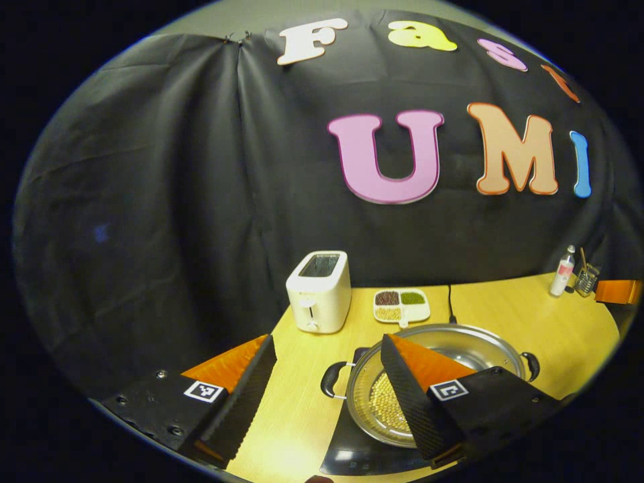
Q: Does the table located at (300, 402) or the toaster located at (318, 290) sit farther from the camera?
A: toaster
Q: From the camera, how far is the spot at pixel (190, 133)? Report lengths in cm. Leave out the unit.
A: 45.1
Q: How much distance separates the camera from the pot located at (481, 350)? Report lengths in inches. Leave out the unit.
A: 9.4
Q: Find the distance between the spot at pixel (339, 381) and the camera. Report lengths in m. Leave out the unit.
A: 0.339
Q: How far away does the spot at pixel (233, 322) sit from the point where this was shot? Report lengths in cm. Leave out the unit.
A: 62.3
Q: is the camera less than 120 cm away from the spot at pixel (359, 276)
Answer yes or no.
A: Yes.
